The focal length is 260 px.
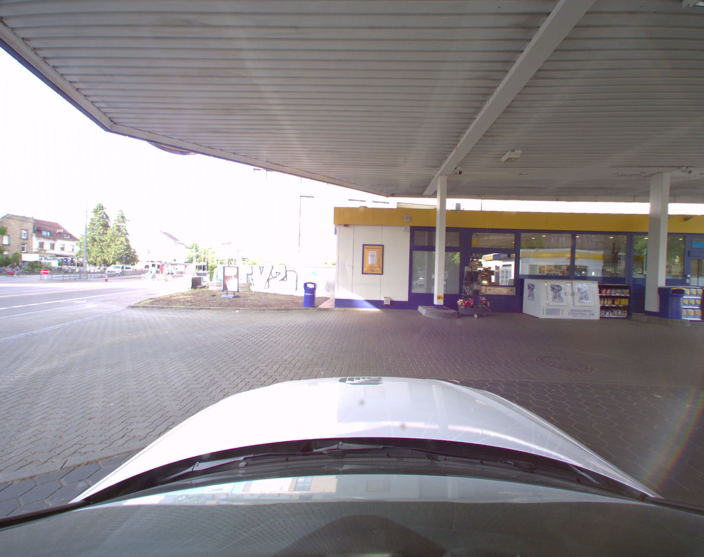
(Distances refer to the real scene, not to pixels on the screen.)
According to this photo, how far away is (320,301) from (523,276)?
8096 mm

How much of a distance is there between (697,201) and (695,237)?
286cm

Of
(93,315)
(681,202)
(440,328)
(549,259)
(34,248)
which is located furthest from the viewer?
(34,248)

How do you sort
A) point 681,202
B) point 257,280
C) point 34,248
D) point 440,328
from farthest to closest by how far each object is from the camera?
point 34,248, point 257,280, point 681,202, point 440,328

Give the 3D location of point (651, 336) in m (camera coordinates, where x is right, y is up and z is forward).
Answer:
(7.19, -1.43, 6.44)

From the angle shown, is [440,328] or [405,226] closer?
[440,328]

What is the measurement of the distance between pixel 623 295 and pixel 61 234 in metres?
105

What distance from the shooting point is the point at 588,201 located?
1056 cm

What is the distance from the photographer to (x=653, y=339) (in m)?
6.21

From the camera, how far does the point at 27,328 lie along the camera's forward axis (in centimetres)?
743

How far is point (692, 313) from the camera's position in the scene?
28.1ft

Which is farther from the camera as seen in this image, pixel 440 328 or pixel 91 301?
pixel 91 301

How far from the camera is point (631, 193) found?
33.6 feet

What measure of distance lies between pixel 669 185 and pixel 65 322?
20.9 meters

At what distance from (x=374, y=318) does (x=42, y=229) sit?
96215mm

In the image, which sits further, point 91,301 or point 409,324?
point 91,301

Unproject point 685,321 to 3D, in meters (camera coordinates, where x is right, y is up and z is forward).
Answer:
(10.34, -1.38, 8.28)

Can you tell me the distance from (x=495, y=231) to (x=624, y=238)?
176 inches

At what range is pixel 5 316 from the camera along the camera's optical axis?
9.36 metres

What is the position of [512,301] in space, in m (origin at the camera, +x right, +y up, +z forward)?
(5.46, -0.85, 9.24)

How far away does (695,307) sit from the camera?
8670 millimetres

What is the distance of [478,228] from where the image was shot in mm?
9242

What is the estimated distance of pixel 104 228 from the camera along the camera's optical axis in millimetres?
63079
